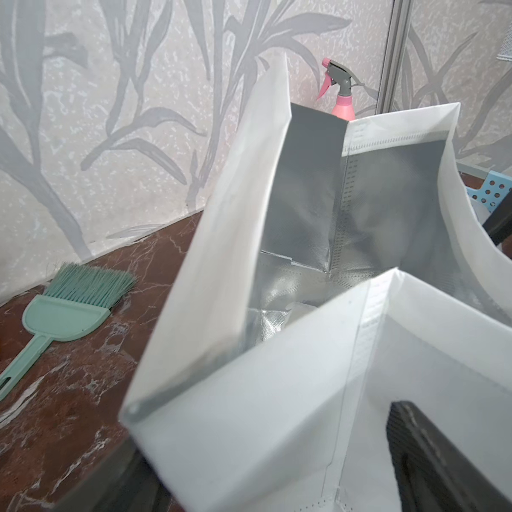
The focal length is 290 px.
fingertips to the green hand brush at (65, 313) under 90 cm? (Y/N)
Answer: Y
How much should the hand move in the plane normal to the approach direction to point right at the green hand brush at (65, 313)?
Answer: 30.4 cm to the left, then 16.1 cm down
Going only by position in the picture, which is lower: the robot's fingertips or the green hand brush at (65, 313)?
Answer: the robot's fingertips
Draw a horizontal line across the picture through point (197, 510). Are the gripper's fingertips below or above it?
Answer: above
